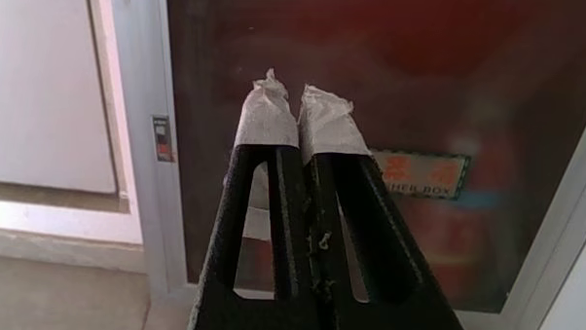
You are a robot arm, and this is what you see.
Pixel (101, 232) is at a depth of one hundred thirty-four centimetres.
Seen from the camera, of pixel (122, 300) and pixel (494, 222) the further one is pixel (122, 300).
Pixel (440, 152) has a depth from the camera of ninety centimetres.
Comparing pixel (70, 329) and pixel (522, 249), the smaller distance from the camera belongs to pixel (522, 249).
